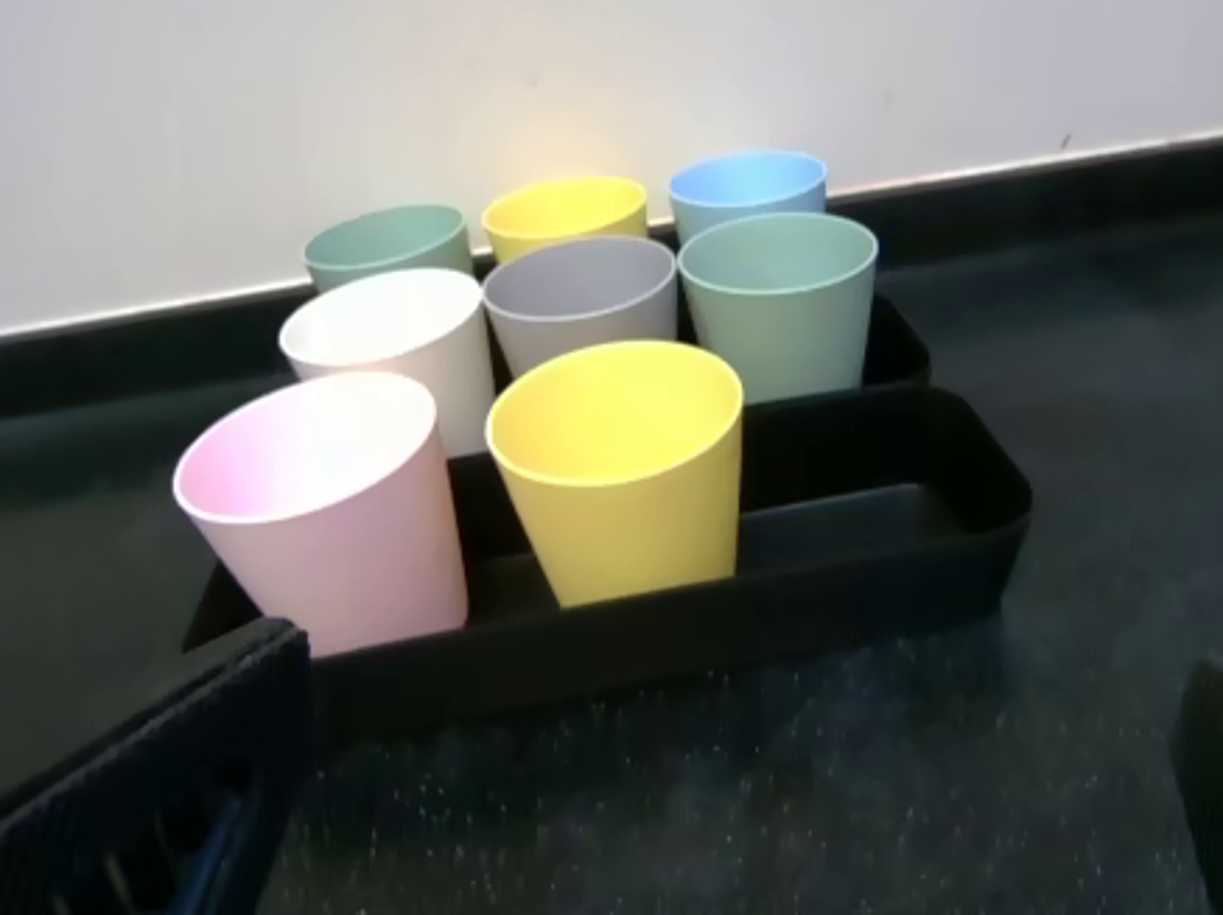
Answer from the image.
(1) Planning a pinch grasp: is the yellow cup near (614,423) narrower than the 100 millimeters finger gap?
A. Yes
B. No
Solution: A. Yes
(2) How far off is the grey cup near (558,281) from whoever took this picture?
A. 1554 millimeters
B. 404 millimeters
C. 206 millimeters
D. 792 millimeters
Solution: B. 404 millimeters
(3) Which one is closer up, the black tray near (888,496) or the pink cup near (340,549)?
A. the black tray
B. the pink cup
Solution: B. the pink cup
